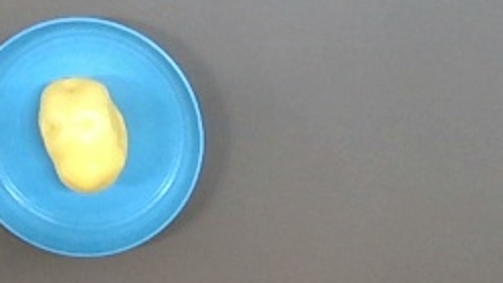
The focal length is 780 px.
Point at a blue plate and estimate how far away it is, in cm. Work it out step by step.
Location: (19, 186)
Endpoints: (81, 19), (81, 255)
Apparent size = 255 - 19 = 236 px
True size: about 19.4 cm
Distance from the camera = focal length * true size / apparent size = 780 * 19.4 / 236 = 64.1 cm
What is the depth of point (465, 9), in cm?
61.4
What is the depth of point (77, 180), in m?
0.59
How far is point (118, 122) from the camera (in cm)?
59.9
